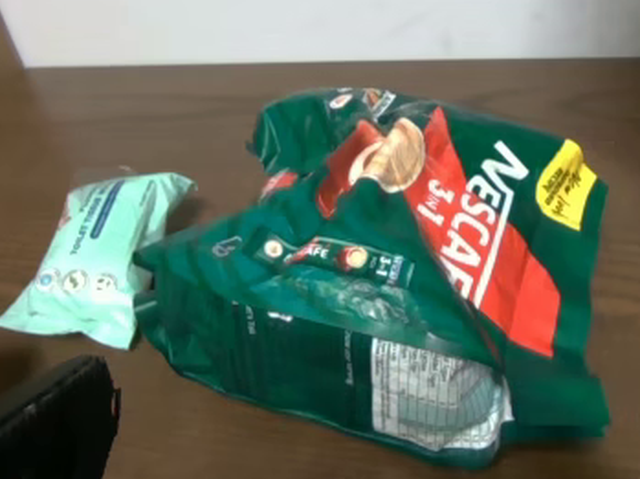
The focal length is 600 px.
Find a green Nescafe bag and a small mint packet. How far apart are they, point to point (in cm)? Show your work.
Green Nescafe bag: pixel (386, 281), depth ≈ 23.8 cm
Small mint packet: pixel (96, 252), depth ≈ 33.5 cm
Offset in the image plane ≈ 16.7 cm
Depth offset = 33.5 - 23.8 = 9.7 cm
Straight-line distance = √(offset in the image plane² + depth offset²) = √(16.7² + 9.7²) = 19.3 cm
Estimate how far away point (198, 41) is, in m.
0.642
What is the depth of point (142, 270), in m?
0.345
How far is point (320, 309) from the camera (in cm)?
23.6
